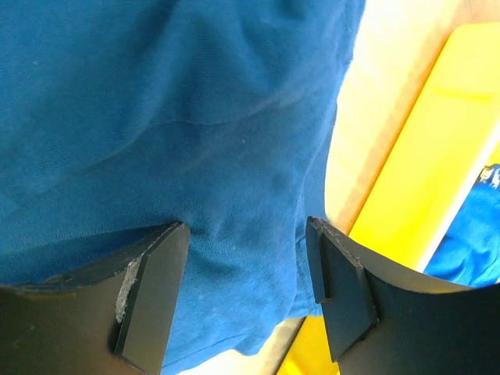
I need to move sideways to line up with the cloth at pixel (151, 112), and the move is 3.4 centimetres left.
